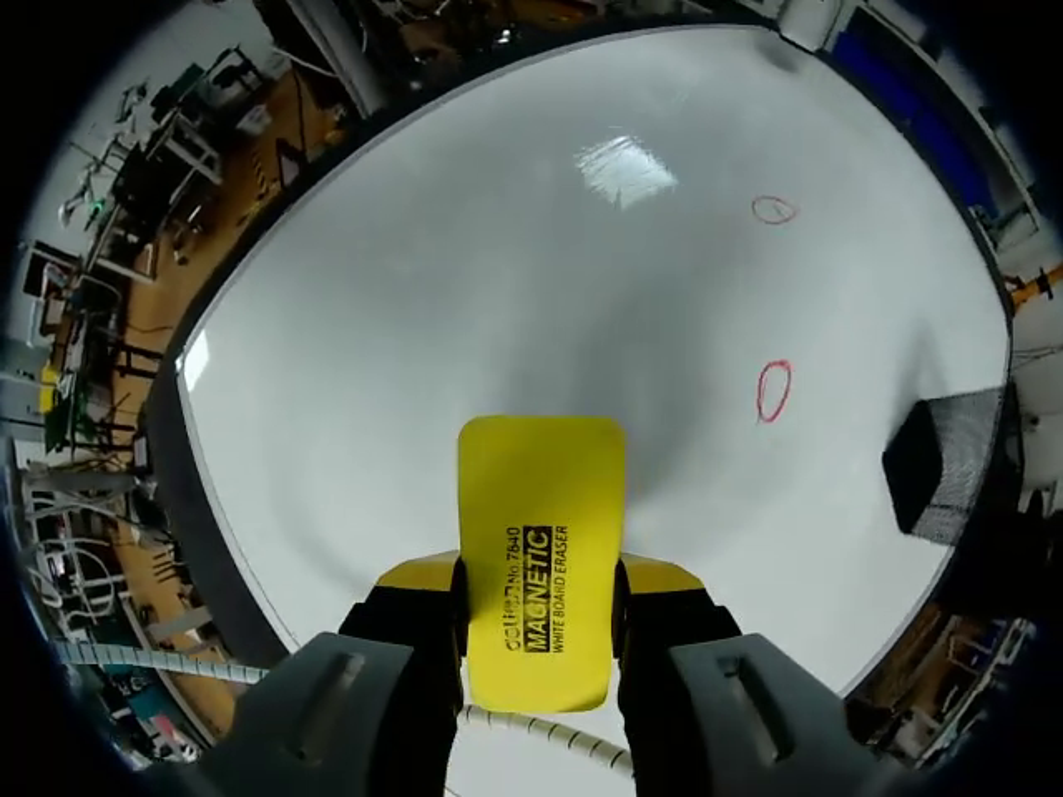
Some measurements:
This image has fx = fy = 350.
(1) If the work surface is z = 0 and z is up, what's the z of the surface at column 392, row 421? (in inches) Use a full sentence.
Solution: Relative to the work surface, the height of the surface at column 392, row 421 is 0.0 inches.
